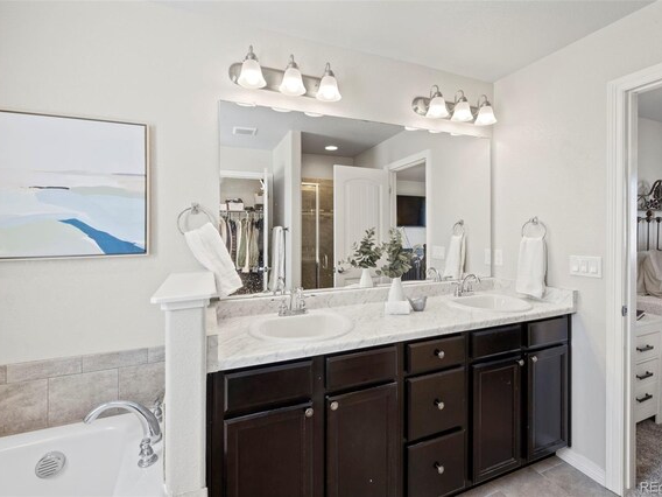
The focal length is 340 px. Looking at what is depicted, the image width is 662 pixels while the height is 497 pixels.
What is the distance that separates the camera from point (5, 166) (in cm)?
148

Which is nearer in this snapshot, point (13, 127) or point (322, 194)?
point (13, 127)

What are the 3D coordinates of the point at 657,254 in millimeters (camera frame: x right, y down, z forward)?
(2982, 59, 3021)

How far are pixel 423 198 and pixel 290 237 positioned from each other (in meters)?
0.99

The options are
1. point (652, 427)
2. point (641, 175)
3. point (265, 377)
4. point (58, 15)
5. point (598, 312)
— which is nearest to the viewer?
point (265, 377)

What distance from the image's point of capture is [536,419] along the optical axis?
1.90 m

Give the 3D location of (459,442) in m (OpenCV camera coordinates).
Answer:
(0.64, 0.96, 1.68)

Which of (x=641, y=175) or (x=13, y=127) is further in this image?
(x=641, y=175)

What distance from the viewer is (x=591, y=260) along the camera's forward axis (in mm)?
1891

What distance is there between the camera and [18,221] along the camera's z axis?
150 centimetres

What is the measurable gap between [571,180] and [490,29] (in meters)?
0.98

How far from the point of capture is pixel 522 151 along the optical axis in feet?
7.52

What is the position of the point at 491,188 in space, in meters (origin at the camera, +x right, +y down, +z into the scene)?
(1.20, -0.45, 2.51)

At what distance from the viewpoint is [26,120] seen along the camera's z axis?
4.95 feet

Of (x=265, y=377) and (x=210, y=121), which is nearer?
(x=265, y=377)

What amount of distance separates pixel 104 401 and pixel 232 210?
1.07m

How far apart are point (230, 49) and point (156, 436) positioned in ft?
6.06

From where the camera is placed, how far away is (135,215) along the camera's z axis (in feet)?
5.45

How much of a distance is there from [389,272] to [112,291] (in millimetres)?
1414

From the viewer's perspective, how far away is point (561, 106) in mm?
2053

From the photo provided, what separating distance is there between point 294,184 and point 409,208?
811 millimetres

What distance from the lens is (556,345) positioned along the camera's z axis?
6.48 feet

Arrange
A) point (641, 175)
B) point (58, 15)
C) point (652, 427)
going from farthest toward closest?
point (641, 175) → point (652, 427) → point (58, 15)
